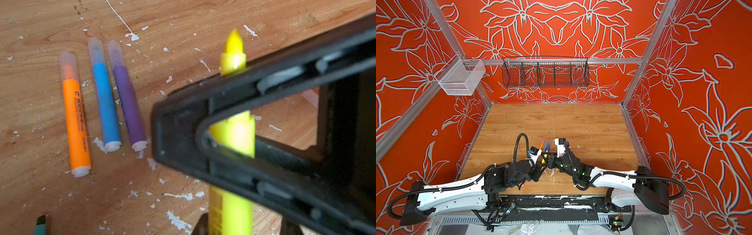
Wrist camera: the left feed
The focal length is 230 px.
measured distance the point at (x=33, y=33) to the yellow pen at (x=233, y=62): 324 mm
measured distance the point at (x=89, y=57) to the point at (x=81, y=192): 144 mm
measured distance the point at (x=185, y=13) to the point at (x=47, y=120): 215 mm
